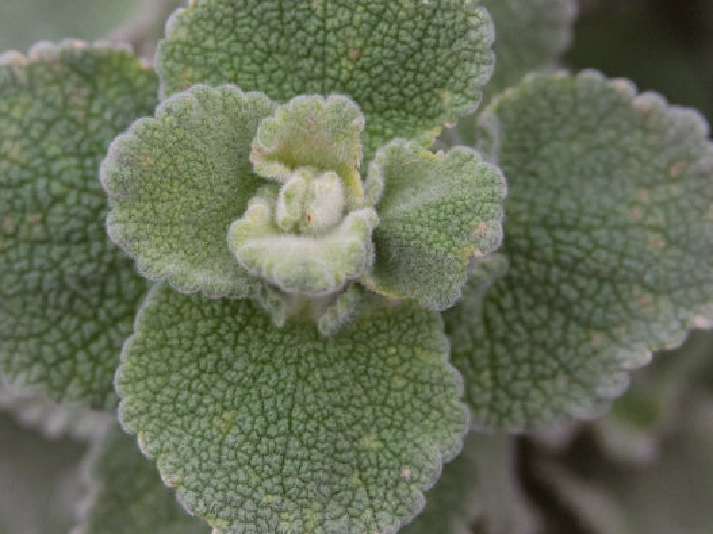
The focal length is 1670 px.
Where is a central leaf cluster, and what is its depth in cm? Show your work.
Pixel: (309, 200)
Edge pixels: (301, 295), (317, 98)
Apparent size = √((317 − 301)² + (295 − 98)²) = 198 px
Physical size ≈ 1.8 cm
Distance from the camera = focal length × physical size ÷ apparent size = 1670 × 1.8 ÷ 198 = 15.2 cm
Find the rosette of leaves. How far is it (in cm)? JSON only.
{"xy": [307, 226], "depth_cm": 15.4}
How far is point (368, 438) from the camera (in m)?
0.16
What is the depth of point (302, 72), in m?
0.16
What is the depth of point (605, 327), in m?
0.17
